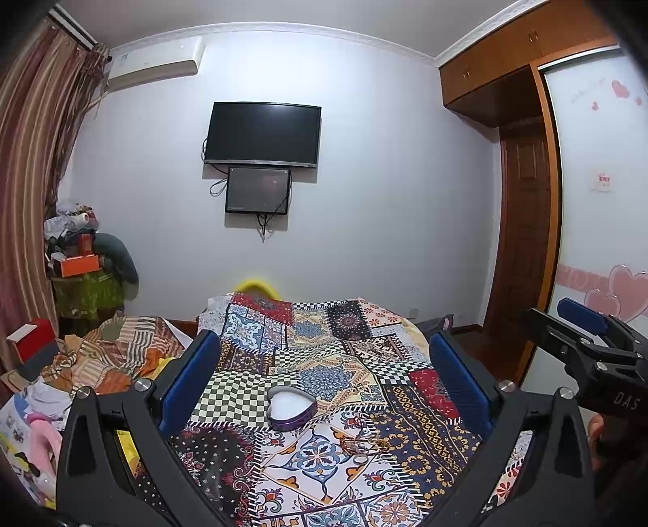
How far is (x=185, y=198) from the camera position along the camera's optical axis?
1.431 meters

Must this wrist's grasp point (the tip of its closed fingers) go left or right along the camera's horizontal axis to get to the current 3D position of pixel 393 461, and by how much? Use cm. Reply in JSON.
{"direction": "right", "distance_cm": 9.8}

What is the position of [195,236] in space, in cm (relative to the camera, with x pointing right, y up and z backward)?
(-85.5, 16.2, -149.0)

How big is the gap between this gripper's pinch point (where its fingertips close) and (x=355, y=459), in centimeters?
29.5

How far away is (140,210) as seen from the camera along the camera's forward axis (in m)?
1.361

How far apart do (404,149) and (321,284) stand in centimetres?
117.7

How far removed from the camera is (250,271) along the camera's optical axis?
1608 mm

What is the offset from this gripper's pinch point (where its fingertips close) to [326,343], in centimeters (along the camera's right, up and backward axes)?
(0.5, -22.5, -63.3)

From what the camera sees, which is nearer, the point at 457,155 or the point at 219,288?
the point at 219,288

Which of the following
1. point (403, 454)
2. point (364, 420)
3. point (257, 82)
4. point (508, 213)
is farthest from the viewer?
point (508, 213)

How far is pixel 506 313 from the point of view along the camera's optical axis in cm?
172.6

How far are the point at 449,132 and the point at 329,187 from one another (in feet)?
3.938

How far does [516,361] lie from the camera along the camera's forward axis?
1.405m

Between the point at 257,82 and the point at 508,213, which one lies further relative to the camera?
the point at 508,213

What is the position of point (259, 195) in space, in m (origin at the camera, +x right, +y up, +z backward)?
(-0.404, 0.409, -1.467)

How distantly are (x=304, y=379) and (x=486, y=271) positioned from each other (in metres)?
2.210

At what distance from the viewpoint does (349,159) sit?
1.605 metres

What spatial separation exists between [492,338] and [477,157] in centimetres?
166.8

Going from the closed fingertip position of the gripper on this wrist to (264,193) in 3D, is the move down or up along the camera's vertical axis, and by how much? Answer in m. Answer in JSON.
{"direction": "up", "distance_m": 0.454}

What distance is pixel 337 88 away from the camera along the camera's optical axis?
149.3cm

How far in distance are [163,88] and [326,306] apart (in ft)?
6.315

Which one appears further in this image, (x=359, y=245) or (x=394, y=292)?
(x=394, y=292)

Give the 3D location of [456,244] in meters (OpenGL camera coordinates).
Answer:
(1.117, 0.141, -1.898)

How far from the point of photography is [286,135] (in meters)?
1.431

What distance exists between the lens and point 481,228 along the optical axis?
6.334 feet

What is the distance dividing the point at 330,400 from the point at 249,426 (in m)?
0.173

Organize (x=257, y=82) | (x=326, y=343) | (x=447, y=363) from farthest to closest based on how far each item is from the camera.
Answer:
(x=257, y=82), (x=326, y=343), (x=447, y=363)
